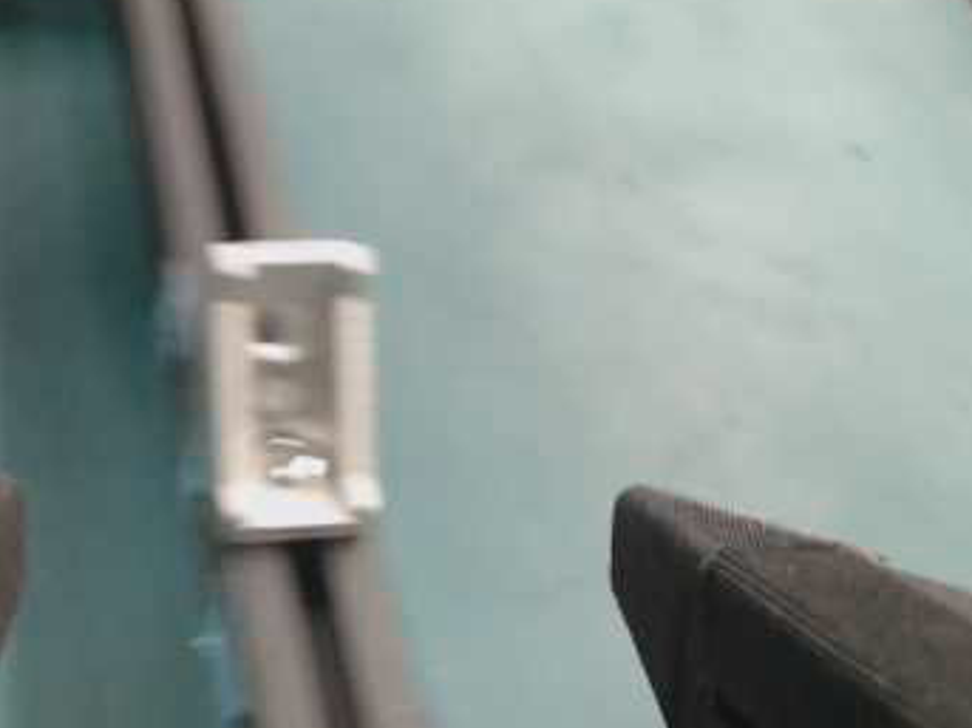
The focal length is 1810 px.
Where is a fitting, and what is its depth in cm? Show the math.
Location: (290, 383)
Edge pixels: (289, 239), (297, 536)
Apparent size = √((297 - 289)² + (536 - 239)²) = 297 px
Actual size ≈ 3.8 cm
Distance from the camera = focal length · actual size / apparent size = 1810 · 3.8 / 297 = 23.2 cm
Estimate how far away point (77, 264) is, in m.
0.323
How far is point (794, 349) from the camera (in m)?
0.327
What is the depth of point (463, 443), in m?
0.301
